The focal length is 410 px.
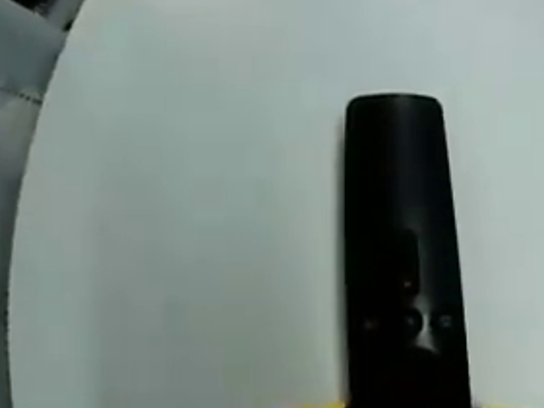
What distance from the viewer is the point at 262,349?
0.463ft

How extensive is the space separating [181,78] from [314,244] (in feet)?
0.39

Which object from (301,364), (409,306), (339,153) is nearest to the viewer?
(409,306)

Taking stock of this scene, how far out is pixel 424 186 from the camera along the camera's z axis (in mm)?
126

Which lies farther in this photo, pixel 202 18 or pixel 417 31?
pixel 202 18

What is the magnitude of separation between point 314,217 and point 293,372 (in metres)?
0.06

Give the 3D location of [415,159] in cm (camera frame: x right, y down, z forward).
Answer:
(4.7, -1.5, 13.0)

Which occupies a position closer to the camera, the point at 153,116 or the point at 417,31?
the point at 417,31

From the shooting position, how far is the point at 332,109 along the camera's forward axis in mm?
168

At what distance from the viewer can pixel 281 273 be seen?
149mm

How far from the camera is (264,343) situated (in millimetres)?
142

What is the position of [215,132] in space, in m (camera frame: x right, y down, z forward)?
(-0.026, -0.032, 0.183)

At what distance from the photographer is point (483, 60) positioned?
0.15 metres

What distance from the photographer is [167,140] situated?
191 millimetres

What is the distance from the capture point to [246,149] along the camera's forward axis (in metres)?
0.17

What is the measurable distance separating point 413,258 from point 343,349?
41 millimetres

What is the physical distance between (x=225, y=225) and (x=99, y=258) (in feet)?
0.22

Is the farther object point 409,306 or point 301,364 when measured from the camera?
point 301,364

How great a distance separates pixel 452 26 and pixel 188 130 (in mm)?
133

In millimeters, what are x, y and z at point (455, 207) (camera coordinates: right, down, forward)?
(65, 1, 136)

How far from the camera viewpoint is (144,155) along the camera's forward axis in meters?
0.19

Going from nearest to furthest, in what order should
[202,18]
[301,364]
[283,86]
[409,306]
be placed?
[409,306]
[301,364]
[283,86]
[202,18]

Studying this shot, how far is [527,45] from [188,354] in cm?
19.8
